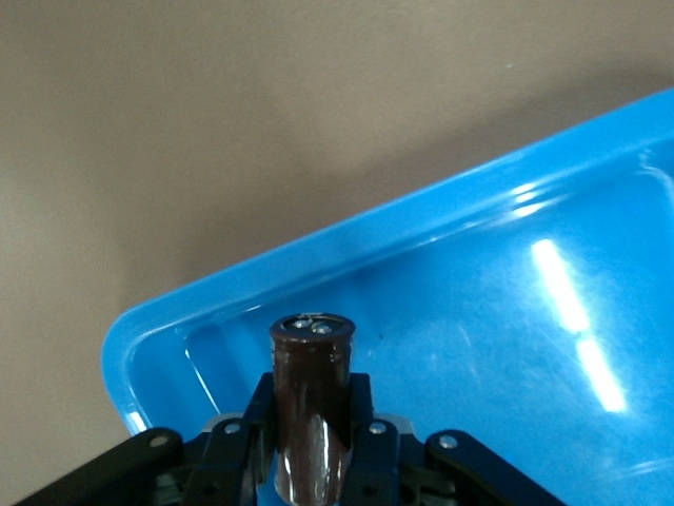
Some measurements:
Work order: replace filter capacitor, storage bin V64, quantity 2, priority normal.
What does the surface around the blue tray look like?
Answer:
A plain beige-brown surface
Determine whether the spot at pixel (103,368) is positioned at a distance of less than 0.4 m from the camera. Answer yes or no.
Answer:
yes
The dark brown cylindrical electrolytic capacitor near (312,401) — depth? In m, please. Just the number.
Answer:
0.126
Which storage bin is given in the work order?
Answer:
V64
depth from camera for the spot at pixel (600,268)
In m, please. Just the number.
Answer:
0.154
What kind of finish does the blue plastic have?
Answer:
Smooth and glossy, with bright reflections
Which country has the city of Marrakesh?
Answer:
Marrakesh is in Morocco.
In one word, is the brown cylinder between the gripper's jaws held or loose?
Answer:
Held
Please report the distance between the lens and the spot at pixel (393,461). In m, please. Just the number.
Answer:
0.098
